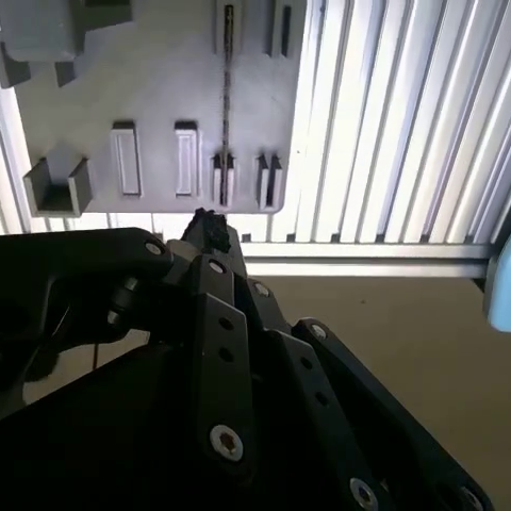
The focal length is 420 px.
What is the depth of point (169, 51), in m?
0.290
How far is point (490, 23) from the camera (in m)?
0.283
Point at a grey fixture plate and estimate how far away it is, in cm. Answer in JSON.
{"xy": [148, 71], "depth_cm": 29.7}
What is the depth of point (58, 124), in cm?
31.9
